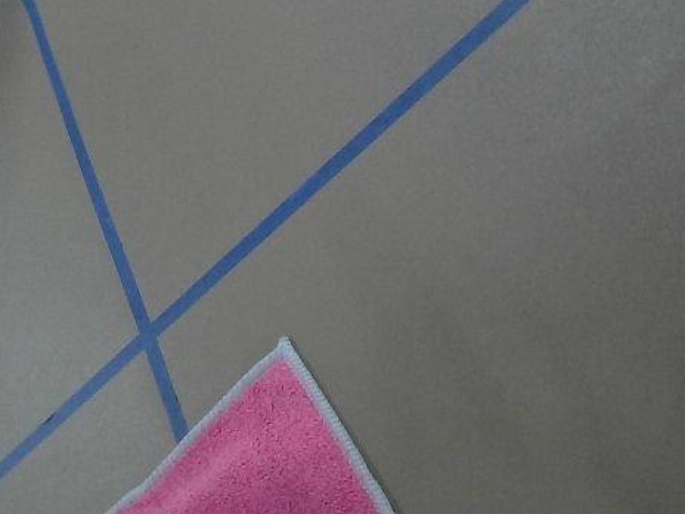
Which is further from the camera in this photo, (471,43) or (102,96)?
(102,96)

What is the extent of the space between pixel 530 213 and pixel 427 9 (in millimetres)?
122

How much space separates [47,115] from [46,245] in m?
0.101

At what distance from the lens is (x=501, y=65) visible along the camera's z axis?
12.01 inches

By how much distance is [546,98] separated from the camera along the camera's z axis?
0.288 metres

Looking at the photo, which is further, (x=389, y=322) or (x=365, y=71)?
(x=365, y=71)

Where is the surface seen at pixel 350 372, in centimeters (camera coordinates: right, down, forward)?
(0.4, 5.4, 31.4)

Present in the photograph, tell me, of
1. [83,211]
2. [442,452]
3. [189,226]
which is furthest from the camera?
[83,211]

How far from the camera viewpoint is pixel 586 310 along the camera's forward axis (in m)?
0.259

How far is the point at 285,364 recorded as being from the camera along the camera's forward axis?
1.096ft

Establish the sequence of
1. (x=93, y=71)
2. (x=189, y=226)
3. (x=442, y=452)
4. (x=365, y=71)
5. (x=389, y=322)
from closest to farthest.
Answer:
(x=442, y=452)
(x=389, y=322)
(x=365, y=71)
(x=189, y=226)
(x=93, y=71)

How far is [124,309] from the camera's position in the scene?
414 millimetres

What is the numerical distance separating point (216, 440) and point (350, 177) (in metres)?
0.148

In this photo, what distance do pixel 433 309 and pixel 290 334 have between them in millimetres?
80

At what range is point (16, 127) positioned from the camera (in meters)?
0.530

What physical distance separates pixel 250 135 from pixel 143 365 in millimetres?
143

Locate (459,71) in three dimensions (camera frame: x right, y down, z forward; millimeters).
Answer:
(55, -86, 317)

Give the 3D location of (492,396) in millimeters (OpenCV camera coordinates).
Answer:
(61, 57, 273)

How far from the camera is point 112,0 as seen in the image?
1.621ft

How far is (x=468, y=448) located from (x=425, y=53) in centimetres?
18.6

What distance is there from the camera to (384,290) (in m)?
0.314

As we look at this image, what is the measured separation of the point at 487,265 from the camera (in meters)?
0.287

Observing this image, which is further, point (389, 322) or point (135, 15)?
point (135, 15)
